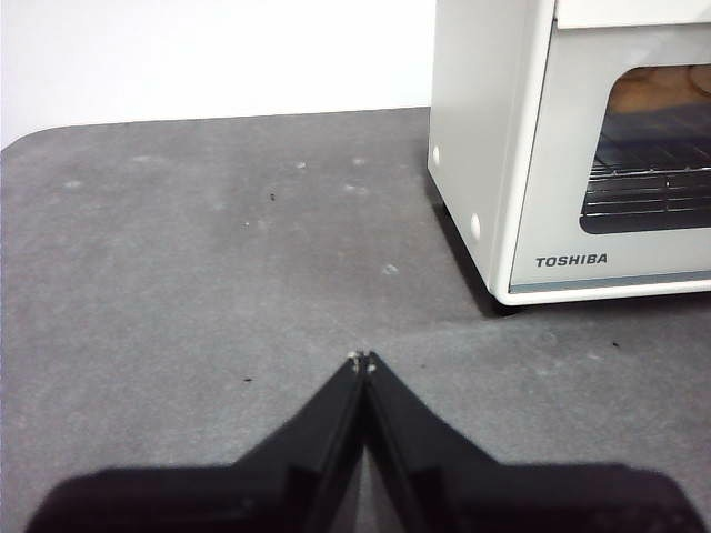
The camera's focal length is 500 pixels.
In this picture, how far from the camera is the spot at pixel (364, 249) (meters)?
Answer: 0.407 m
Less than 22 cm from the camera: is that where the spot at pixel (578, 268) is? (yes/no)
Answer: no
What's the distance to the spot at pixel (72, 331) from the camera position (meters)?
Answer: 0.324 m
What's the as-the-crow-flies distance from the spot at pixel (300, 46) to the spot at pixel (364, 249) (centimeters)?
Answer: 40.2 cm
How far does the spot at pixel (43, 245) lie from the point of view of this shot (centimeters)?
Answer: 41.8 cm
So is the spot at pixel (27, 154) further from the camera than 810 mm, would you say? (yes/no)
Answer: no
